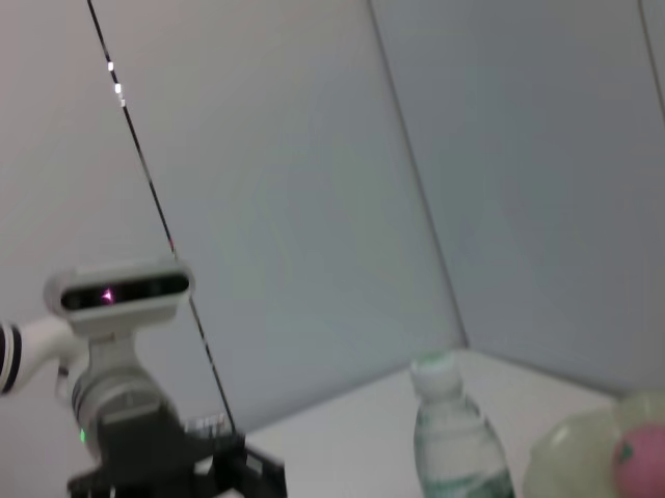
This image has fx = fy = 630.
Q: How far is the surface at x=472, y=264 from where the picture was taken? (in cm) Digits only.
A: 85.1
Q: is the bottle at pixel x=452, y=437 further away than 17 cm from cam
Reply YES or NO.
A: YES
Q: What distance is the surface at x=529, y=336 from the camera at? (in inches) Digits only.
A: 31.1
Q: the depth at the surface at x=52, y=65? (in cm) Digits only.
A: 76.4
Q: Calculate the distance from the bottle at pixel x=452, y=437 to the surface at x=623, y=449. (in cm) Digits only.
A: 16.6
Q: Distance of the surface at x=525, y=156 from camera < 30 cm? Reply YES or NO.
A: NO
